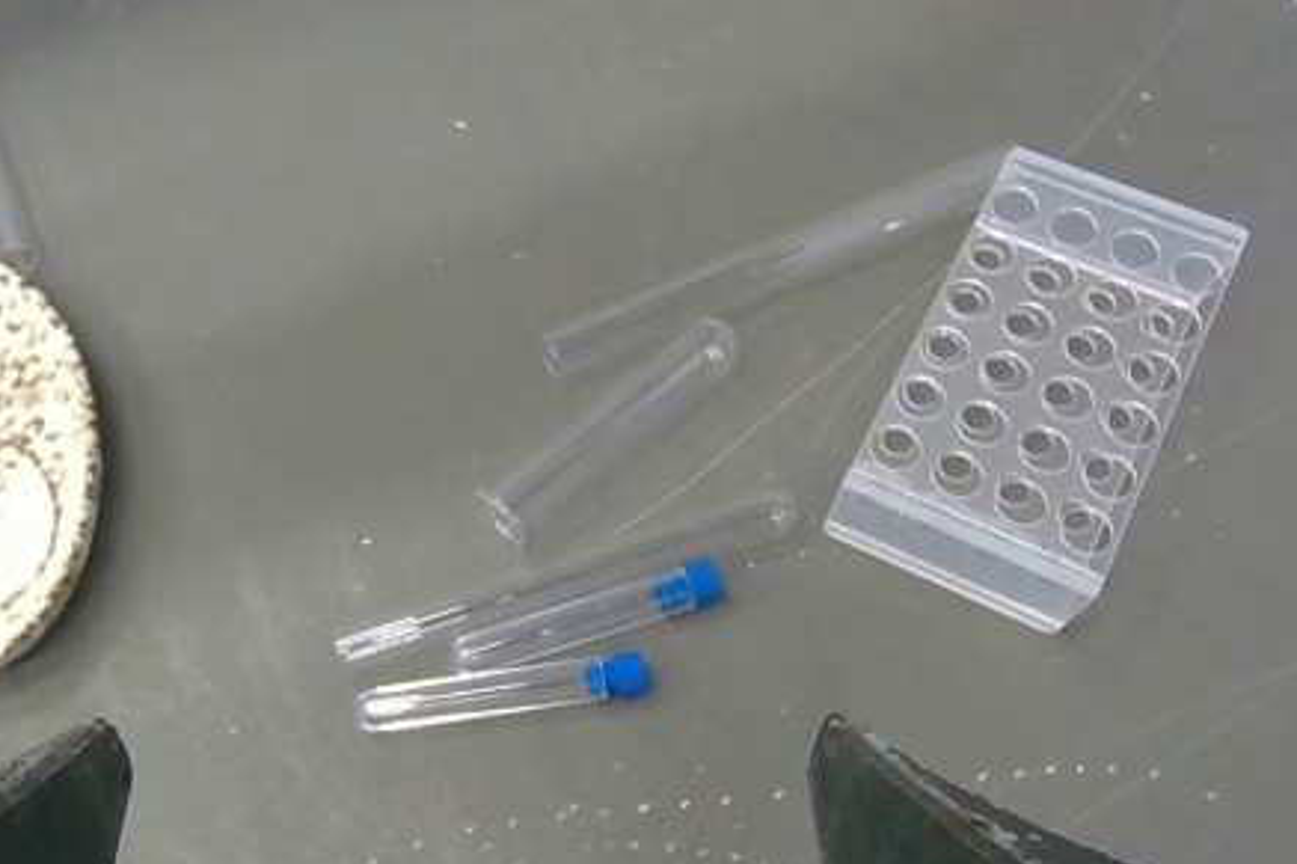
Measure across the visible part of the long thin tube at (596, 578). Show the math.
Real span ≈ 15.0 cm
Opposite edges: (344, 662), (798, 512)
Span in the image = √((798 − 344)² + (662 − 512)²) = 478 px
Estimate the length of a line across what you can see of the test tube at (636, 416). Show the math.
Real span ≈ 10.2 cm
Opposite edges: (499, 526), (734, 340)
Span in the image = √((734 − 499)² + (526 − 340)²) = 300 px
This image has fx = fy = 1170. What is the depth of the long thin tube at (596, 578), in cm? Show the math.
Depth = focal length × real span ÷ span in the image = 1170 × 15.0 ÷ 478 = 36.7 cm
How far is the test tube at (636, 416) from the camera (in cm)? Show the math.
Depth = focal length × real span ÷ span in the image = 1170 × 10.2 ÷ 300 = 39.8 cm
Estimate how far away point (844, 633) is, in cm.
35.2
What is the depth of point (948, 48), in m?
0.424
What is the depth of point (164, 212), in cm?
42.7
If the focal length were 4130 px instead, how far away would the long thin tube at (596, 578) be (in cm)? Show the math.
Depth = focal length × real span ÷ span in the image = 4130 × 15.0 ÷ 478 = 129.6 cm
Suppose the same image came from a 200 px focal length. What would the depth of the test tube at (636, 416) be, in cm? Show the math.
Depth = focal length × real span ÷ span in the image = 200 × 10.2 ÷ 300 = 6.8 cm
